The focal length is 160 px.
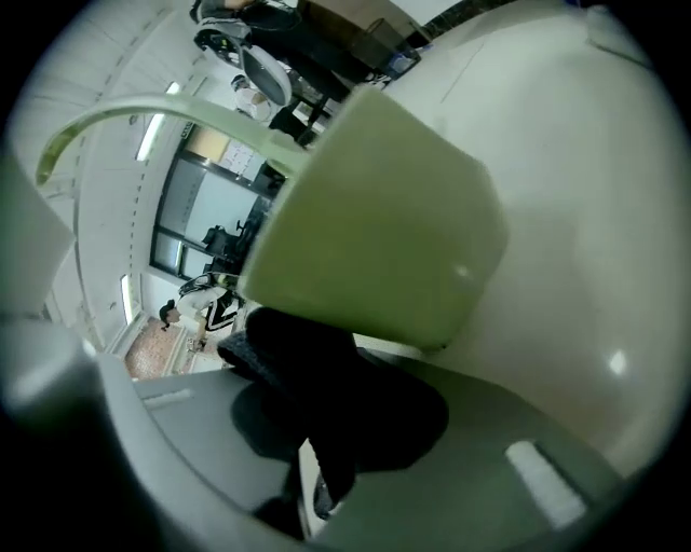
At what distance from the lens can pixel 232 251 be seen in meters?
2.238

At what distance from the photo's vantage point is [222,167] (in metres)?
2.374

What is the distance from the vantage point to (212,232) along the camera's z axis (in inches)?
91.22

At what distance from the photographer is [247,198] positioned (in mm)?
2816

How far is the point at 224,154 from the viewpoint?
2.266m

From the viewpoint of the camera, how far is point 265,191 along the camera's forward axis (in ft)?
9.404

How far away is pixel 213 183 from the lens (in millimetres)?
2440

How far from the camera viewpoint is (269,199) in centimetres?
297.8

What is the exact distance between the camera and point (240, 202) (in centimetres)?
278.8
